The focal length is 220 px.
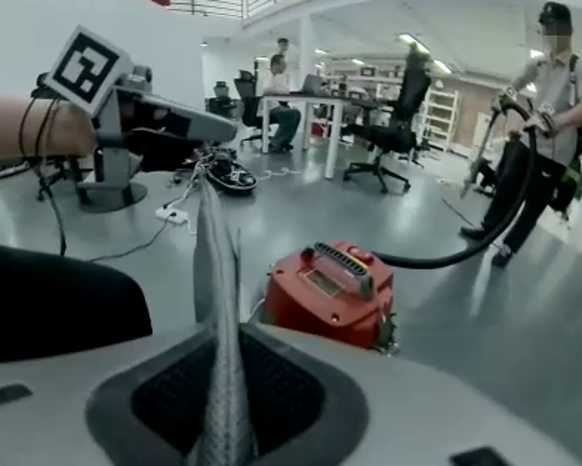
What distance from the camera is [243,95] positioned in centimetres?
288.5

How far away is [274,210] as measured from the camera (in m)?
1.514

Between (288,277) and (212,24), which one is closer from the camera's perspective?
(288,277)

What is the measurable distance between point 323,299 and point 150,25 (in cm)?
471.2

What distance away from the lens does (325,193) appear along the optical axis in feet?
6.171

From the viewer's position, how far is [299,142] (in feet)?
11.902

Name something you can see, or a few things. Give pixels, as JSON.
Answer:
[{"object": "bag", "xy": [221, 324]}, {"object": "person", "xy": [544, 132]}]

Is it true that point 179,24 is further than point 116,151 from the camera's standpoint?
Yes

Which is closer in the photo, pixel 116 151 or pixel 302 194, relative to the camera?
pixel 116 151

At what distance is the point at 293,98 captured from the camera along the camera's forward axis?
6.895 feet

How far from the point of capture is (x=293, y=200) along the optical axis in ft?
5.524

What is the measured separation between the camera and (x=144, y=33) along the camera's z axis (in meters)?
2.321

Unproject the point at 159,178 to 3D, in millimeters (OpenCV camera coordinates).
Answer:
(-1220, -513, 1792)

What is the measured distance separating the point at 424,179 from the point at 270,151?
79.17 inches

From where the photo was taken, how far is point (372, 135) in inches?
75.92

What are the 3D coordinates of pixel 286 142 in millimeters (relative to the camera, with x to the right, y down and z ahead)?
(-28, -1260, 2997)

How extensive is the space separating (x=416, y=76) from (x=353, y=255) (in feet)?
6.134

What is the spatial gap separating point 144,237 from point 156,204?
0.417m
